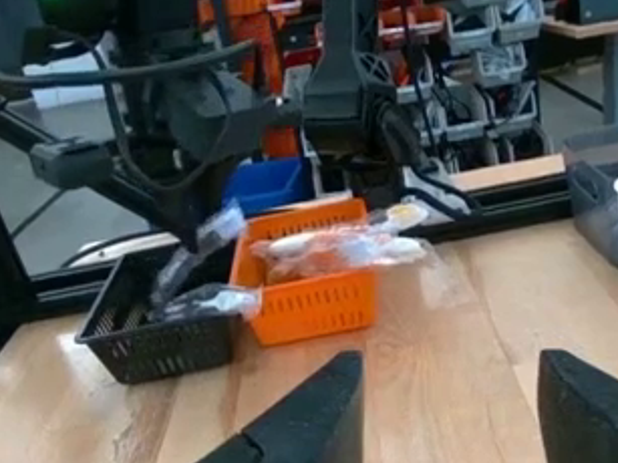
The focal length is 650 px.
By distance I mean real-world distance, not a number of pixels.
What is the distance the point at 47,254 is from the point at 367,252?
2.903m

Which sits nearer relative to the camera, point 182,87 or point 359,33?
point 182,87

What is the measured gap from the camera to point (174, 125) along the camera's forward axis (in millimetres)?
422

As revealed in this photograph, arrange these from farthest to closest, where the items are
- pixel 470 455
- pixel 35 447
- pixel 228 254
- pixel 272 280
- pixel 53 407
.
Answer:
pixel 228 254
pixel 272 280
pixel 53 407
pixel 35 447
pixel 470 455

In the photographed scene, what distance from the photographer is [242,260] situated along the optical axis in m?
0.541

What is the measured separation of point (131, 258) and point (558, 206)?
0.398 metres

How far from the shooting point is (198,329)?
1.561 feet

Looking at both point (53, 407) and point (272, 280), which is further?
point (272, 280)

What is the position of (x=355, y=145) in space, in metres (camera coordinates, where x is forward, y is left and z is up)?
(0.565, -0.041, 0.073)

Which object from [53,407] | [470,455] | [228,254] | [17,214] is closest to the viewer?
[470,455]

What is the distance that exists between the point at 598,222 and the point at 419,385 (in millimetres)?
210

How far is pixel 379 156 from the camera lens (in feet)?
1.900

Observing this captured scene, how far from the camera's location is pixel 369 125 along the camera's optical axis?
0.557m

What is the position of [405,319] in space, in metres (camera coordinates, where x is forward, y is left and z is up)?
(0.503, -0.077, -0.069)

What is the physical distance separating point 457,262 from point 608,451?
50.4 centimetres

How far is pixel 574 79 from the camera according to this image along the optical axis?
11.532 feet

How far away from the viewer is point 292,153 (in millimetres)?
2596

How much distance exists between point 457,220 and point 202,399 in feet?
0.959

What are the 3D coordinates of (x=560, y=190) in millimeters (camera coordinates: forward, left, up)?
(621, -249, 41)

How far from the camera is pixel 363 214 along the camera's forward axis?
59.2 cm

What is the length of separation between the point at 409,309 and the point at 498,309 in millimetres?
71

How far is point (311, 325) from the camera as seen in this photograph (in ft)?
1.621

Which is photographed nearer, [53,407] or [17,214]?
[53,407]
